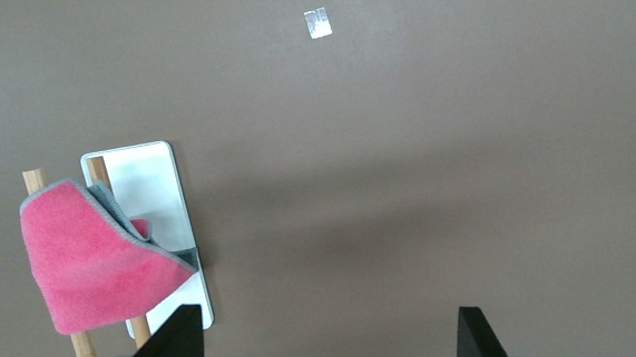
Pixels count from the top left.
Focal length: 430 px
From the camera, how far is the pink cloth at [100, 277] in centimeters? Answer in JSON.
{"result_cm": 40.0}
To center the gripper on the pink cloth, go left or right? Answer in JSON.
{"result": "left"}
